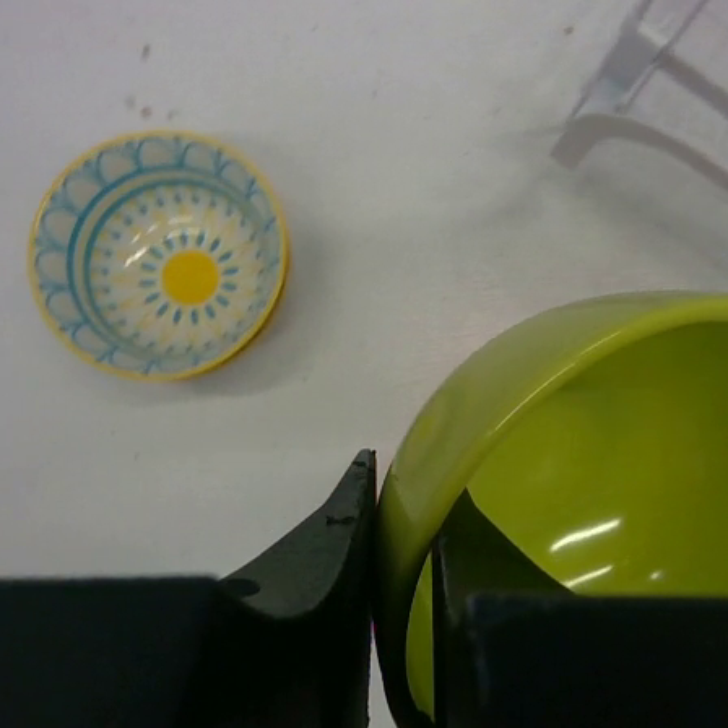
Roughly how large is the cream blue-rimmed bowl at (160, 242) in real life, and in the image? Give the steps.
True span ≈ 12.1 cm
Edge pixels: (30, 255), (288, 255)
Apparent span = 288 − 30 = 258 px
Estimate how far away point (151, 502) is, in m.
0.358
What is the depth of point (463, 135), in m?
0.384
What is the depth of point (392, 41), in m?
0.382
